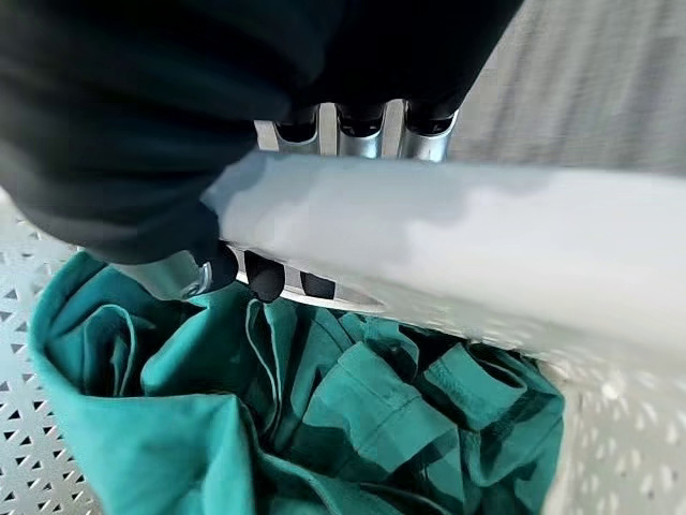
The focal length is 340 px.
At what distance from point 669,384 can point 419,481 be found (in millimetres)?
100

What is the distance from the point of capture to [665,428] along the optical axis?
0.109 metres

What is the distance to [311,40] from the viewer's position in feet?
0.165

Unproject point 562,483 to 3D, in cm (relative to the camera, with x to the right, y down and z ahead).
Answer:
(11.1, 9.9, 15.8)

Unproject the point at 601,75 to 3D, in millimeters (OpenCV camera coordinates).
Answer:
(432, -308, 521)

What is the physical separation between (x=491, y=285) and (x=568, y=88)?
66.0cm

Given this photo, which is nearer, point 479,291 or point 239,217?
point 479,291

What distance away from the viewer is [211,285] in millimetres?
89

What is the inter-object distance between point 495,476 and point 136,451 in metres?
0.152

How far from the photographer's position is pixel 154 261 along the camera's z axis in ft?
0.239

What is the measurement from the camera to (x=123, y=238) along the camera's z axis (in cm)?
6.2

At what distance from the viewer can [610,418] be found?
0.135 meters

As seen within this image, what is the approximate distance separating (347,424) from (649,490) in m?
0.108

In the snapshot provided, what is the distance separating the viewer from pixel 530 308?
0.061 meters

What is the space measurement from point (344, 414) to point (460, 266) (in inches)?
4.10

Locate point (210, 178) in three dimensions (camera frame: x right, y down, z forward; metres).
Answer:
(-0.021, -0.017, 0.062)

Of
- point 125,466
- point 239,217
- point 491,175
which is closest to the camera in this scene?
point 491,175

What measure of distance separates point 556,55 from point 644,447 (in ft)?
2.094

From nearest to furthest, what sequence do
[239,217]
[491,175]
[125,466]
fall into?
[491,175], [239,217], [125,466]

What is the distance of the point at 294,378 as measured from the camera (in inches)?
6.22

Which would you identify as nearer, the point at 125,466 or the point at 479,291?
the point at 479,291

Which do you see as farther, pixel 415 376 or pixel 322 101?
pixel 415 376

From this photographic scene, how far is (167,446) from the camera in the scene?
13.1cm
